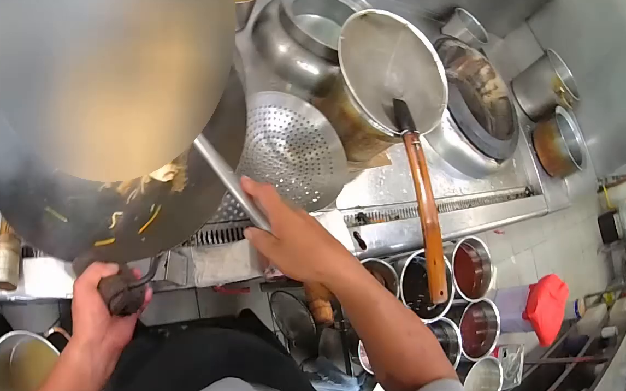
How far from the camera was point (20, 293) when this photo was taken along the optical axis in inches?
17.08

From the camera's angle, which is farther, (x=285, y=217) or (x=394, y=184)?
(x=394, y=184)

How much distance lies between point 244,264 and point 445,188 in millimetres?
667

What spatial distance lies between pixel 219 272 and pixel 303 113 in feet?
1.321

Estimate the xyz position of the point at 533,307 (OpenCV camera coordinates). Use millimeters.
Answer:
(1239, 602, 1492)

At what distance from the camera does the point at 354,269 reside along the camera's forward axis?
359 mm

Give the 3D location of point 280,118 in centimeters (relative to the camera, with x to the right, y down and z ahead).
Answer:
(-7.2, -17.6, 74.7)

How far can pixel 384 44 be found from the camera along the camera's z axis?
737mm

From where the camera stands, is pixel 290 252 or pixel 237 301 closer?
pixel 290 252

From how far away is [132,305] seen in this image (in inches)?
14.31

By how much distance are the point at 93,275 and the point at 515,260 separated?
2.464 meters

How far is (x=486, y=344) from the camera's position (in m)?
0.703

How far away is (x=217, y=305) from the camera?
135.3cm

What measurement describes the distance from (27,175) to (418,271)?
0.798 meters

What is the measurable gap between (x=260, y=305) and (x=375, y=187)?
837 millimetres

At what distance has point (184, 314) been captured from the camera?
4.050 feet

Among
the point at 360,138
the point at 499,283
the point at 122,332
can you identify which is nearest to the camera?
the point at 122,332

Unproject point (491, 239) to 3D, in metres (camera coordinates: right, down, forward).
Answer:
(1.207, 0.286, 2.013)

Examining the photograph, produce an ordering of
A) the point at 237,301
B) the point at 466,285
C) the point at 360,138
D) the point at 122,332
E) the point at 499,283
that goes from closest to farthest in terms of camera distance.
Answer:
1. the point at 122,332
2. the point at 360,138
3. the point at 466,285
4. the point at 237,301
5. the point at 499,283

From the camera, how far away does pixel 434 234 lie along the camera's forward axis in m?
0.598

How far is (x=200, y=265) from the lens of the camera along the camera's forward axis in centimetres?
59.1

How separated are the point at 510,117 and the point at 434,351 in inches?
42.46
